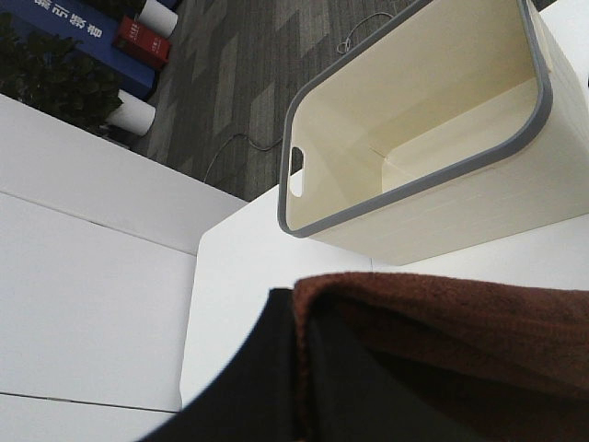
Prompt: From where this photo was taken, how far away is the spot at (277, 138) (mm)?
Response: approximately 2550 mm

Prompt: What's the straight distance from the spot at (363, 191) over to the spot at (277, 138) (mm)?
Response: approximately 1841 mm

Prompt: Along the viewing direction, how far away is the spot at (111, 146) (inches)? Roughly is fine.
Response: approximately 54 in

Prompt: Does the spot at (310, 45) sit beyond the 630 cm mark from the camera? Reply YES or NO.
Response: NO

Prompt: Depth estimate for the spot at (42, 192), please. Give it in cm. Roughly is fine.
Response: approximately 108 cm

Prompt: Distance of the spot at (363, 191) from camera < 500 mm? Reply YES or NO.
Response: NO

